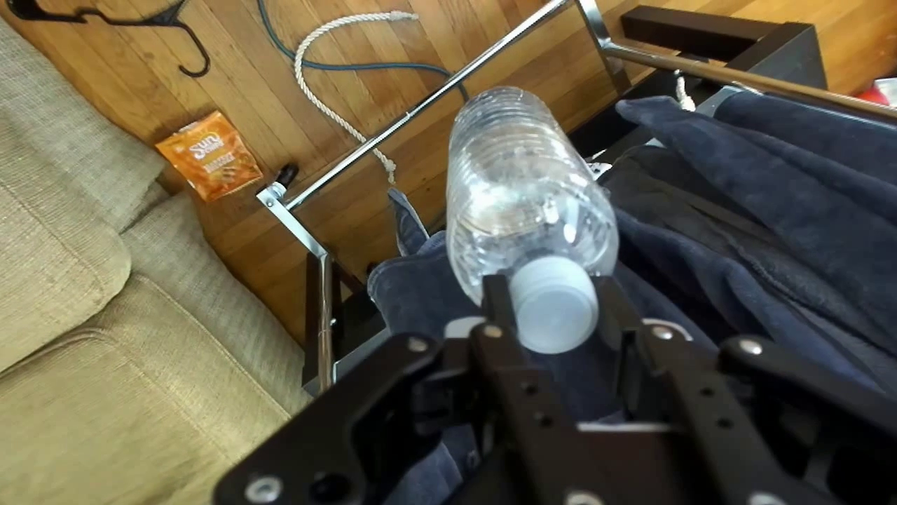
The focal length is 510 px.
Ranking the objects by how close they appear to the image's bottom edge, closest first, does the bottle at column 530, row 232 rank above the orange packet at column 204, row 149?
yes

Were both items moved onto the same ray from the camera without changing their distances, which would be the occluder, the bottle at column 530, row 232 or the orange packet at column 204, row 149?
the bottle

To get the orange packet at column 204, row 149 sharp after focusing on the bottle at column 530, row 232, would the focus have to move closer in?
no

Suppose the orange packet at column 204, row 149 stays put and the bottle at column 530, row 232 gets nudged toward it. Seen from the camera, does the bottle at column 530, row 232 slide right or left?
left

Suppose the left side of the image were blacked out. Would the orange packet at column 204, row 149 be hidden?
yes

If something were placed exactly halfway between the bottle at column 530, row 232 and the tan cushioned seat at column 135, row 411, would it appear to the left of the bottle at column 530, row 232?
yes

